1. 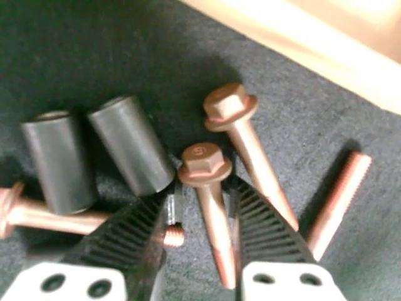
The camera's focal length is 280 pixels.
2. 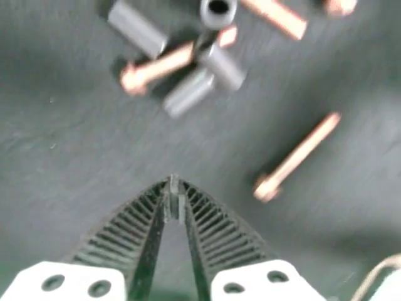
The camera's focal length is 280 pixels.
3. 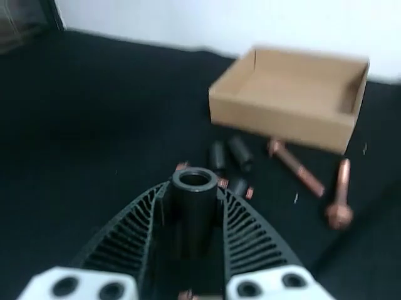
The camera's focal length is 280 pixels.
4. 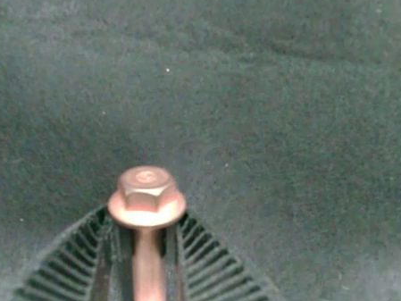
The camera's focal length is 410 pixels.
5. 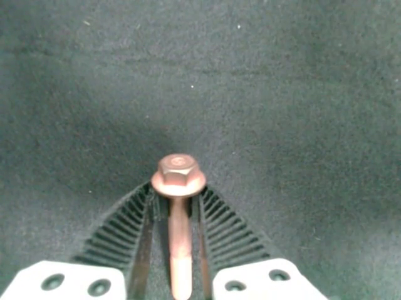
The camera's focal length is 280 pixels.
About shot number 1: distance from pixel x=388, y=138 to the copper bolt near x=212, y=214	86mm
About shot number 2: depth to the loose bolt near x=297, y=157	194mm
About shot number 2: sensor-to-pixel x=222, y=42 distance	165mm
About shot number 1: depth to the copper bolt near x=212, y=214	111mm
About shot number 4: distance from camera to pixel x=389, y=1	140mm
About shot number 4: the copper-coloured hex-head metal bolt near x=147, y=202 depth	107mm
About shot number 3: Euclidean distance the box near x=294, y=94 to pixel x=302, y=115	114mm
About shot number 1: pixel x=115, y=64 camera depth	101mm
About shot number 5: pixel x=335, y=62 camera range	135mm
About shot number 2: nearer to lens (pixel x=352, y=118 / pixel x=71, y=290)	pixel x=71, y=290
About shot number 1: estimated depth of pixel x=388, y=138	127mm
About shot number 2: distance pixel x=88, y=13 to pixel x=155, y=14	38mm
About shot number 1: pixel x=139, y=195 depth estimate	103mm
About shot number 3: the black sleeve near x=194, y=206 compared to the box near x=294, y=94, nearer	the black sleeve
